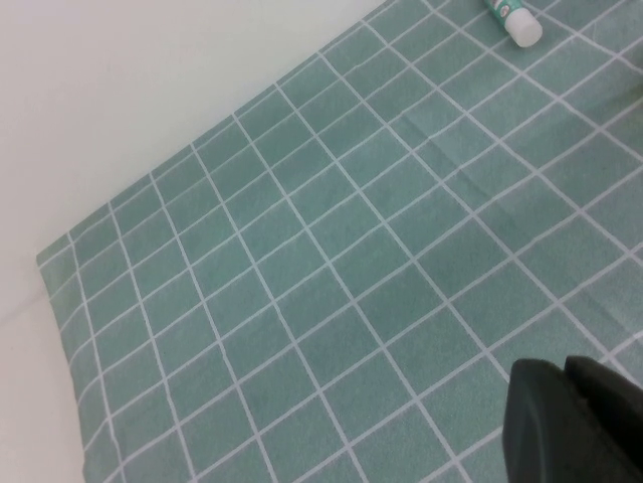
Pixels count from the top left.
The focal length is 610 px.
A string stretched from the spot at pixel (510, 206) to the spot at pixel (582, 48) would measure 6 inches.
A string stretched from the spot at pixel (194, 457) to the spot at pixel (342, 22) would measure 16 inches.
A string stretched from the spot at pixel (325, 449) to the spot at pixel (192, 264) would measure 8 inches.
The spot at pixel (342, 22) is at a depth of 23 inches.
